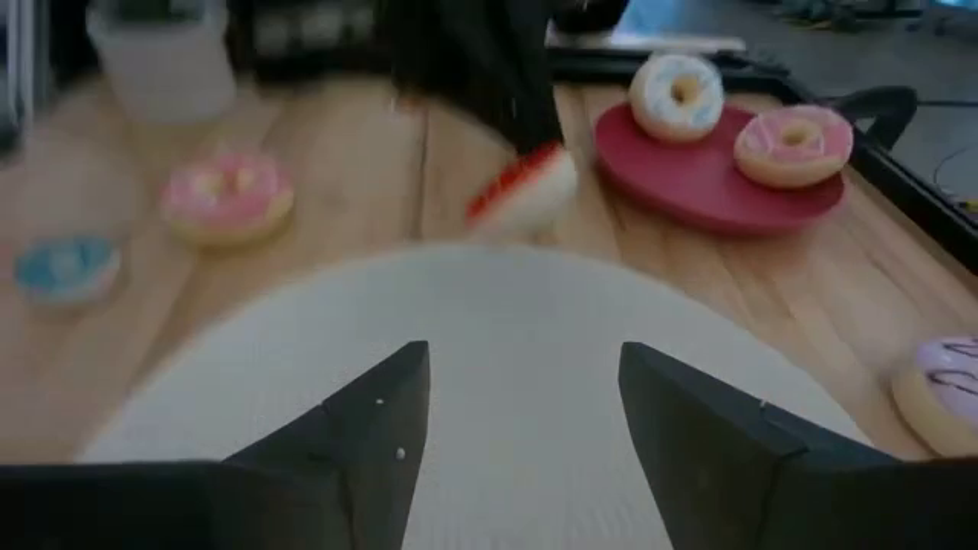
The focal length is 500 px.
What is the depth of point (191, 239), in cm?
31.2
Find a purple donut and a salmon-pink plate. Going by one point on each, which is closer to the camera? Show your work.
Purple donut: at (949, 353), depth ≈ 25.0 cm
Salmon-pink plate: at (683, 181), depth ≈ 40.3 cm
Comparison: 25.0 < 40.3
Closer: purple donut
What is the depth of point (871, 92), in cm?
46.9
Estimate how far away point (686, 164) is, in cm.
42.1
